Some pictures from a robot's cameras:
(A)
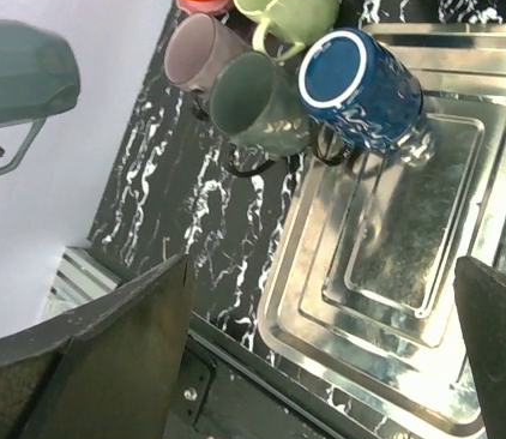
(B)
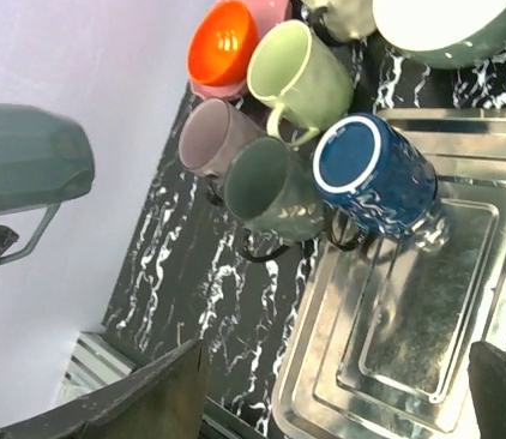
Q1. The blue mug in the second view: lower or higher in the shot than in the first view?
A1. lower

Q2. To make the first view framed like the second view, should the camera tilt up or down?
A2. up

